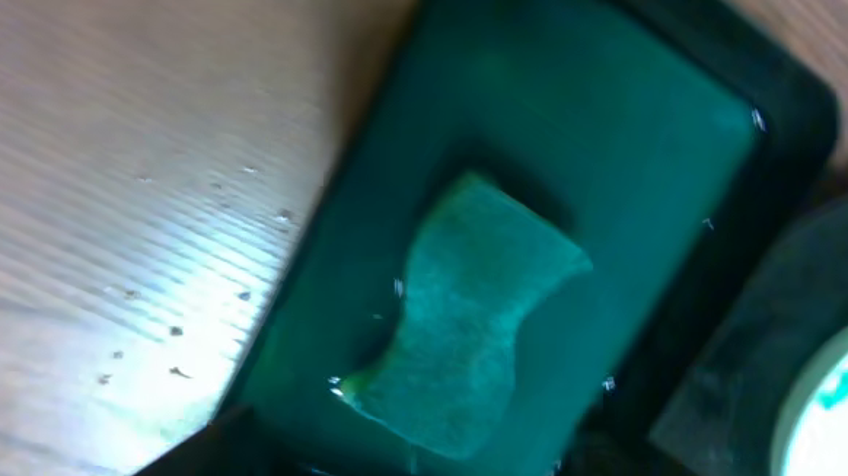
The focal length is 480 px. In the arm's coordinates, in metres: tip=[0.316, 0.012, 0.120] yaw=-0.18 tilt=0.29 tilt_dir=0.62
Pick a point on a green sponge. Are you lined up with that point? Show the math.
Green sponge: at (493, 259)
Where the gripper would land: (360, 268)
Gap right in the picture ≈ 0.053 m
Gap up in the picture ≈ 0.009 m
Picture right, in the arm's axes = (cos(yaw), sin(yaw)) = (cos(-0.18), sin(-0.18)) = (0.984, -0.179)
Picture up, in the arm's axes = (-sin(yaw), cos(yaw)) = (0.179, 0.984)
Move = gap right × picture right + gap up × picture up = 0.053 × (0.984, -0.179) + 0.009 × (0.179, 0.984) = (0.054, -0.001) m
Goal = tip + move = (0.316, 0.012) + (0.054, -0.001) = (0.370, 0.011) m
Distance to move = √(0.054² + (-0.001)²) = 0.054 m
Lined up (within 0.02 m)? 0.054 ≥ 0.02, so no
